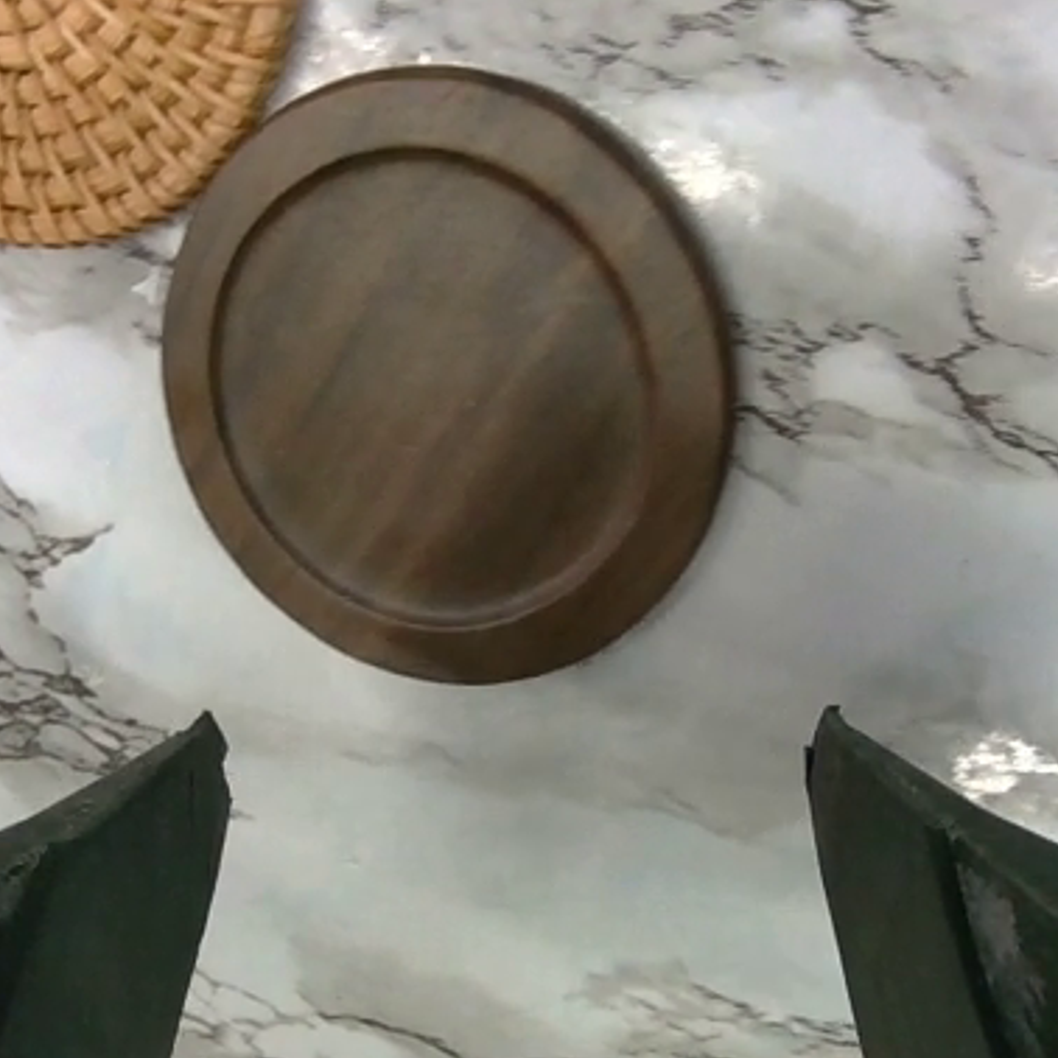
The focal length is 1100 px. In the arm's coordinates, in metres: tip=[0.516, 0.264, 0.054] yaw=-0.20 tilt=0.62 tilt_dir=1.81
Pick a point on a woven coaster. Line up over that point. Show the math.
Woven coaster: pixel (46, 79)
Going straight down, the gripper lands at: (568, 681)
Error right in the image ≈ -0.079 m
Error up in the image ≈ 0.089 m
Image right, in the arm's axes = (cos(yaw), sin(yaw)) = (cos(-0.20), sin(-0.20)) = (0.980, -0.199)
Image up, in the arm's axes = (-sin(yaw), cos(yaw)) = (0.199, 0.980)
Move = error right × image right + error up × image up = -0.079 × (0.980, -0.199) + 0.089 × (0.199, 0.980) = (-0.060, 0.103) m
New position = tip + move = (0.516, 0.264) + (-0.060, 0.103) = (0.456, 0.367) m
Length of the move = √((-0.060)² + 0.103²) = 0.119 m
Lined up already (within 0.02 m)? 0.119 ≥ 0.02, so no
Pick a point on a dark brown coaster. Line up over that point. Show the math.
Dark brown coaster: pixel (446, 331)
Going straight down, the gripper lands at: (568, 681)
Error right in the image ≈ -0.018 m
Error up in the image ≈ 0.053 m
Image right, in the arm's axes = (cos(yaw), sin(yaw)) = (cos(-0.20), sin(-0.20)) = (0.980, -0.199)
Image up, in the arm's axes = (-sin(yaw), cos(yaw)) = (0.199, 0.980)
Move = error right × image right + error up × image up = -0.018 × (0.980, -0.199) + 0.053 × (0.199, 0.980) = (-0.007, 0.056) m
New position = tip + move = (0.516, 0.264) + (-0.007, 0.056) = (0.509, 0.320) m
Length of the move = √((-0.007)² + 0.056²) = 0.056 m
Lined up already (within 0.02 m)? 0.056 ≥ 0.02, so no
